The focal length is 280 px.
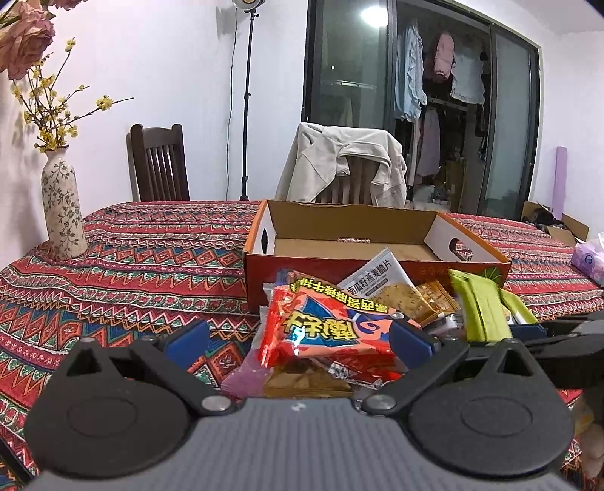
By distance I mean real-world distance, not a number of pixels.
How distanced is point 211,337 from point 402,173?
3.950ft

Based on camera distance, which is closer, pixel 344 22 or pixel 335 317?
pixel 335 317

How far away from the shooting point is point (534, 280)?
0.39 m

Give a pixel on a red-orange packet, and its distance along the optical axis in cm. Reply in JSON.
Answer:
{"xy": [332, 325], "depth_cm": 18.7}

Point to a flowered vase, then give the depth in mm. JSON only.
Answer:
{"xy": [62, 212], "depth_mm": 337}

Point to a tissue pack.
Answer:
[589,257]

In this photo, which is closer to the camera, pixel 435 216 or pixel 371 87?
pixel 435 216

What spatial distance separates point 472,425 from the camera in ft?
0.14

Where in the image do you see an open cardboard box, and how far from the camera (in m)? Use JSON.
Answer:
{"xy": [333, 267], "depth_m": 0.272}

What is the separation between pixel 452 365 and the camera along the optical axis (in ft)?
0.24

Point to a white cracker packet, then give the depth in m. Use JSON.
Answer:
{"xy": [381, 280], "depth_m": 0.255}

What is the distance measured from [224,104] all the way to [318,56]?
2.620 feet

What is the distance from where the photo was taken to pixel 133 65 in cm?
63.1

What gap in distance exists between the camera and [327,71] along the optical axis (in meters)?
1.77

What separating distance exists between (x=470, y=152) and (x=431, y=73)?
1.54 m

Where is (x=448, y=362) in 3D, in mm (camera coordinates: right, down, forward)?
(47, 35, 75)

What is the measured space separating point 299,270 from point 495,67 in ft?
9.07

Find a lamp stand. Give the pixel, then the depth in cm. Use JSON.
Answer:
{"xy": [245, 113], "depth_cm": 165.2}

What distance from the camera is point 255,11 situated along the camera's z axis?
1.34 metres

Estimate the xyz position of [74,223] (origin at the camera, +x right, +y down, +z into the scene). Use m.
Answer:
(-0.380, -0.048, 0.363)

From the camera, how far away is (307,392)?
0.17m

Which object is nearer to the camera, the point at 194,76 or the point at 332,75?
the point at 194,76

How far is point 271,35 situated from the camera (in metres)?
1.49
